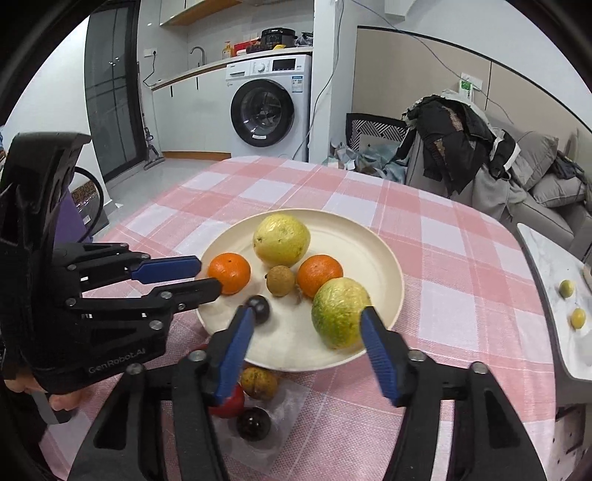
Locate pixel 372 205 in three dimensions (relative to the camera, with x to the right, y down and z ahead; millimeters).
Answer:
(106, -82, 348)

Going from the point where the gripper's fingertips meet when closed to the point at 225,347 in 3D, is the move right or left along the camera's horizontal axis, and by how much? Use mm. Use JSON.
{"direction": "left", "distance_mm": 33}

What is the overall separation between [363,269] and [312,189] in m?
0.200

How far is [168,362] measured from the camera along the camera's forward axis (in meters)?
0.155

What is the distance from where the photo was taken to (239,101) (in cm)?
120.6

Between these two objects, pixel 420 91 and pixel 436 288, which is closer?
pixel 436 288

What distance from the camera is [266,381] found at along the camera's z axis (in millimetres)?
134

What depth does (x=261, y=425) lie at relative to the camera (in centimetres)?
11.4

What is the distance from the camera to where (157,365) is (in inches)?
5.94

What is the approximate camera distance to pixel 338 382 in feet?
0.506

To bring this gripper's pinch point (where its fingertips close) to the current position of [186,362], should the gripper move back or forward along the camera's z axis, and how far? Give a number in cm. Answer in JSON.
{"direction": "back", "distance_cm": 6.1}

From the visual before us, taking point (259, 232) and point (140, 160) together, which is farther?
point (140, 160)

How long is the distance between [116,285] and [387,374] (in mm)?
299

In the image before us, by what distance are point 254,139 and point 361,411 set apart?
1.548m

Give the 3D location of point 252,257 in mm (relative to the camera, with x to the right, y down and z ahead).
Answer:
(-59, 0, 246)

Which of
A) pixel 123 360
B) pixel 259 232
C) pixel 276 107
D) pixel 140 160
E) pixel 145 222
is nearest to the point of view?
pixel 123 360

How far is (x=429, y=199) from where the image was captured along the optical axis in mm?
383

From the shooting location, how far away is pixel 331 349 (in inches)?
6.64

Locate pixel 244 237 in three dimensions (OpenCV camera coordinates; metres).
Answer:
(-0.073, -0.024, 0.263)

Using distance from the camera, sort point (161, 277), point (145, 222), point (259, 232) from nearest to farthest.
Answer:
point (161, 277)
point (259, 232)
point (145, 222)

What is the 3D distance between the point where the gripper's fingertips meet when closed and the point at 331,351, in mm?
56

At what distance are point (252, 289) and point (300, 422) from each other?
0.131m

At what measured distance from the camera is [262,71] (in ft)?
3.415

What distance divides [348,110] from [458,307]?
1735mm

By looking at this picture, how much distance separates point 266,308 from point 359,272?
0.105m

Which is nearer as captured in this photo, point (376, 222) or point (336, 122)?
point (376, 222)

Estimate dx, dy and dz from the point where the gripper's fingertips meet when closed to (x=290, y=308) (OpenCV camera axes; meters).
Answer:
(-0.015, 0.010, 0.074)
